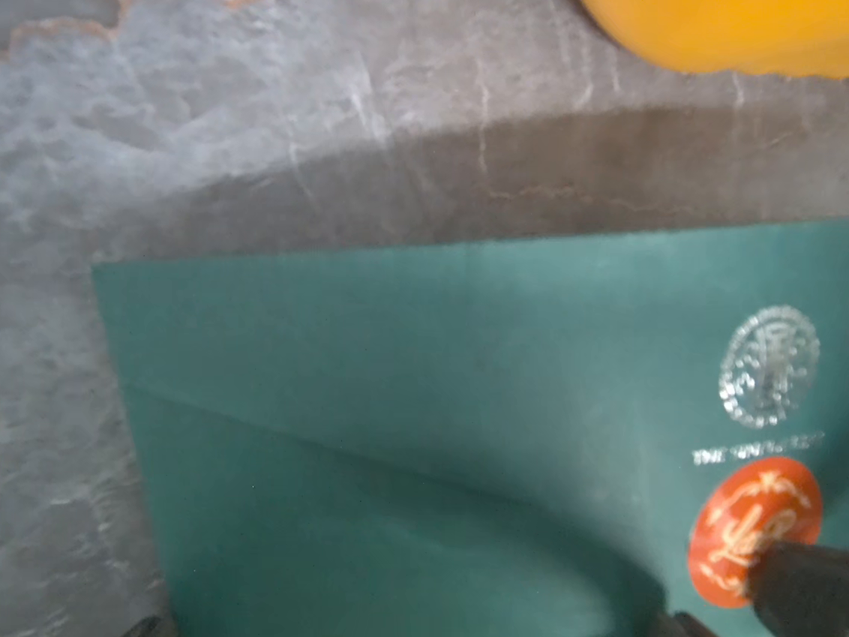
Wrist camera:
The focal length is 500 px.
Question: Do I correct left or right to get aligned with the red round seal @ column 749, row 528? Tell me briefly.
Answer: The red round seal @ column 749, row 528 is positioned to the gripper's right.

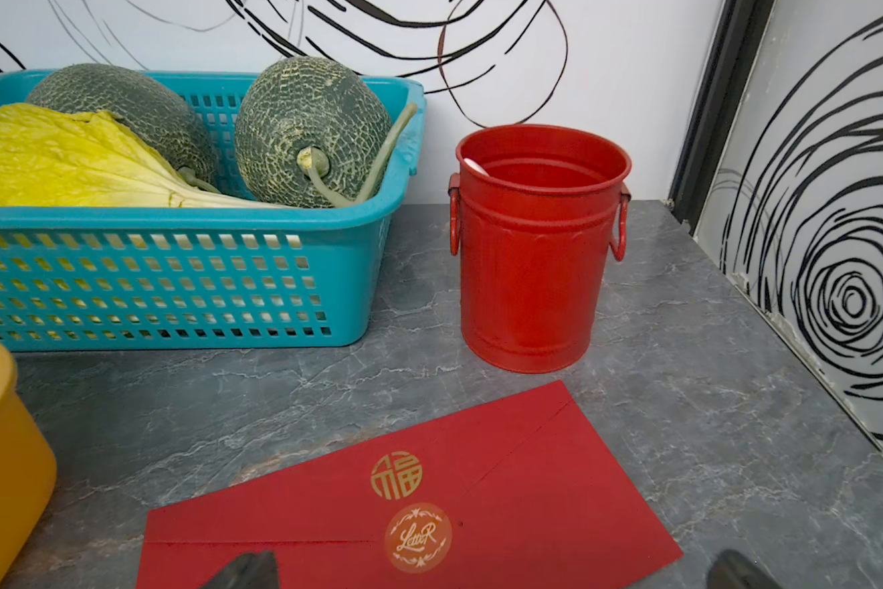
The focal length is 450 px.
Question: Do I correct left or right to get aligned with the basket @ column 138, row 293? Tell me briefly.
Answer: The basket @ column 138, row 293 is positioned to the gripper's left.

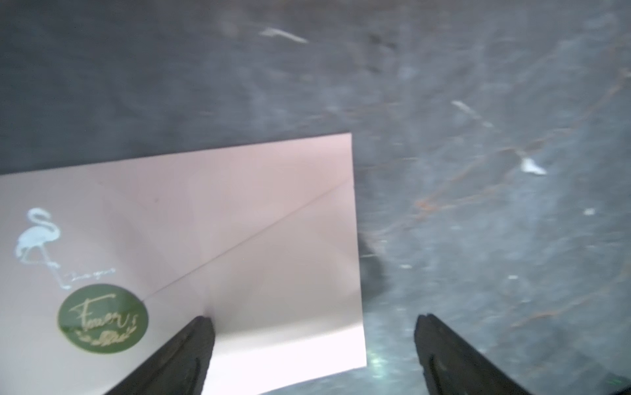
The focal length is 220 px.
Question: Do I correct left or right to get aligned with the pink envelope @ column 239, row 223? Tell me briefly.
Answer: The pink envelope @ column 239, row 223 is positioned to the gripper's left.

